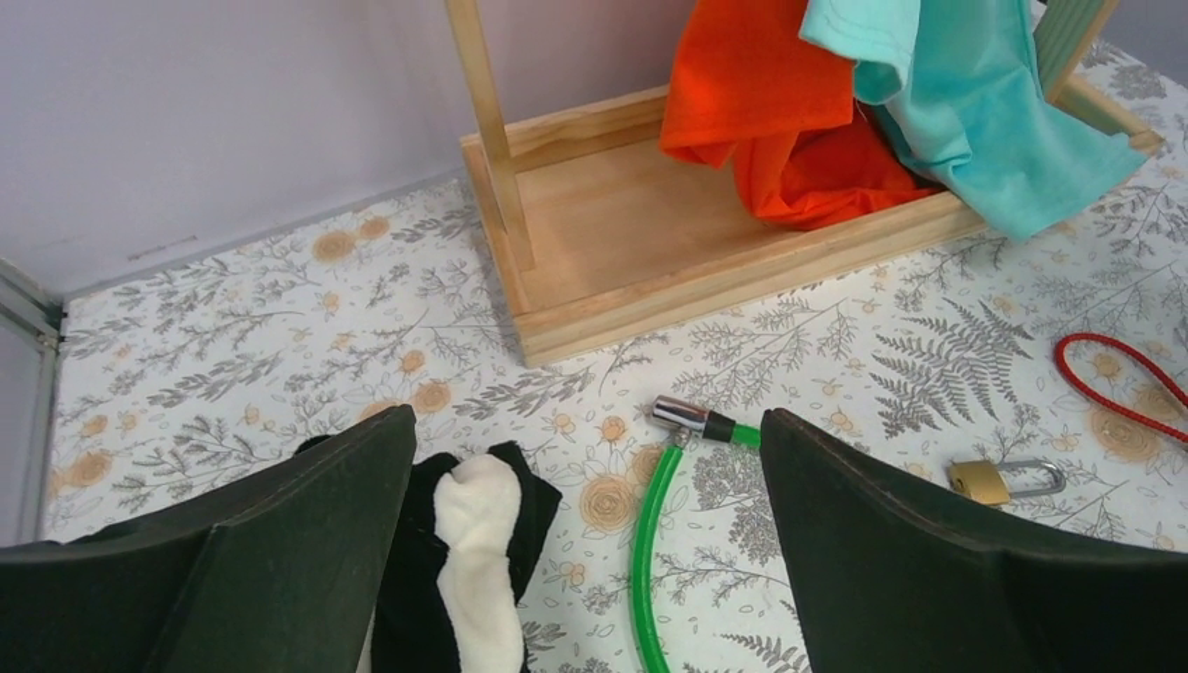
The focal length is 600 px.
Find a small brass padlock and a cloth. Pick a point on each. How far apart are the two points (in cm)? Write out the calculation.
Small brass padlock: pixel (975, 477), depth ≈ 39.5 cm
Cloth: pixel (761, 90), depth ≈ 28.5 cm
Offset across the image ≈ 27.1 cm
Depth offset = 39.5 - 28.5 = 11.0 cm
Total distance = √(offset across the image² + depth offset²) = √(27.1² + 11.0²) = 29.2 cm
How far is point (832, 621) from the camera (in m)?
0.105
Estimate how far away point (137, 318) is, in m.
0.527
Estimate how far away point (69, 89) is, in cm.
44.3
